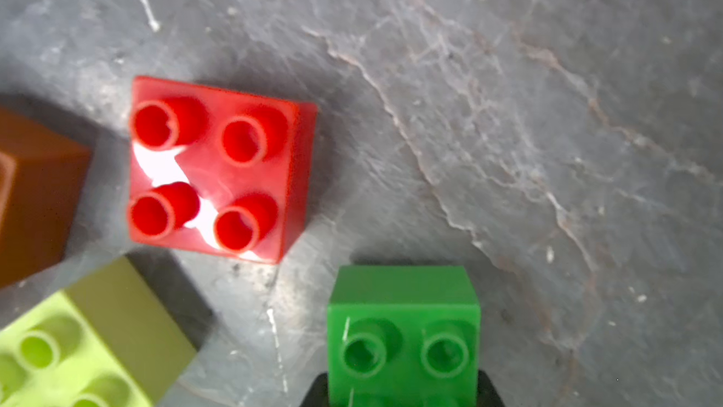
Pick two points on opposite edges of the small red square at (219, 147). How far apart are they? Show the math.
Physical size ≈ 3.1 cm
Opposite edges: (202, 252), (229, 90)
Size in pixels = √((229 - 202)² + (252 - 90)²) = 164 px
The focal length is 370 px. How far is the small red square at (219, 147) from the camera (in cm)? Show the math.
Distance from the camera = focal length × physical size / size in pixels = 370 × 3.1 / 164 = 7.0 cm
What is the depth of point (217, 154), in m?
0.07
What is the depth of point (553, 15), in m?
0.09
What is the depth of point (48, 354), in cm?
8.0
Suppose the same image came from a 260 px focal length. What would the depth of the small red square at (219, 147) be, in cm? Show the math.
Distance from the camera = focal length × physical size / size in pixels = 260 × 3.1 / 164 = 4.9 cm
